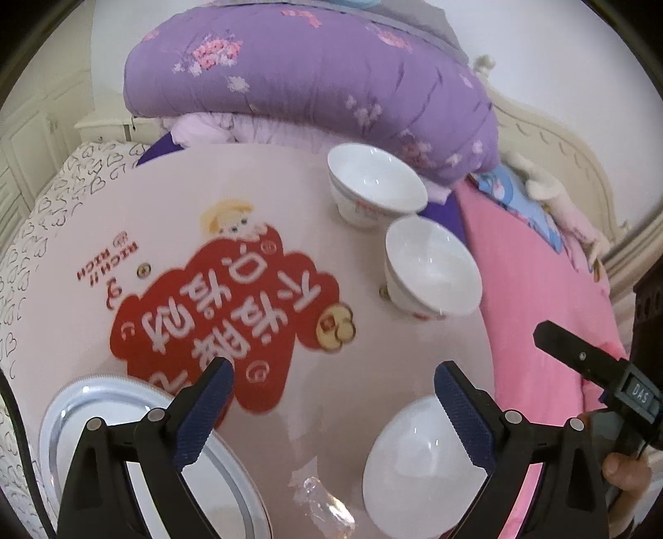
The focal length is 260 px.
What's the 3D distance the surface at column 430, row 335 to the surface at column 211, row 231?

Measured in 3D, the distance from the surface at column 430, row 335 to the surface at column 211, row 231 is 30.9cm.

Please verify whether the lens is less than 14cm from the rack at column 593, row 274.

This image doesn't seem to have a rack in it.

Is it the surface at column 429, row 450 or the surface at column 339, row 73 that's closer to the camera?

Checking the surface at column 429, row 450 against the surface at column 339, row 73, the one with less depth is the surface at column 429, row 450.

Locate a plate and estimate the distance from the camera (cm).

column 414, row 468, 20.7cm

